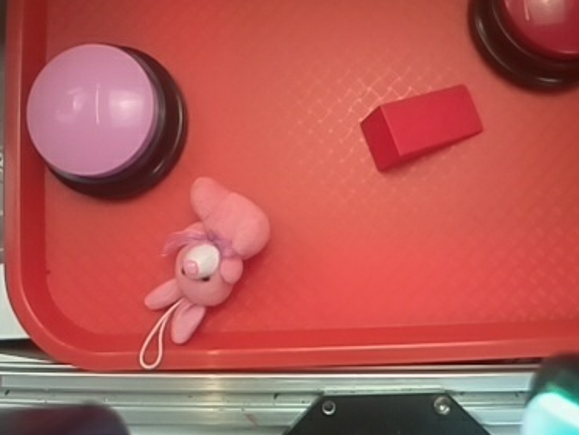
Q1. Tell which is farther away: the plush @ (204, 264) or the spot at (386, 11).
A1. the spot at (386, 11)

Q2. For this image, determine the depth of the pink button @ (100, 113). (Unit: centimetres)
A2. 28 cm

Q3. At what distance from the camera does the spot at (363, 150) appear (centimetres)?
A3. 30 cm

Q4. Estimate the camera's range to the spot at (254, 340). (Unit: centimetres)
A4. 28 cm

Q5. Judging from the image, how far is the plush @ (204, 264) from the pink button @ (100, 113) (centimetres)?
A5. 10 cm

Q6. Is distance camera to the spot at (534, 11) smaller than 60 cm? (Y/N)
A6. Y

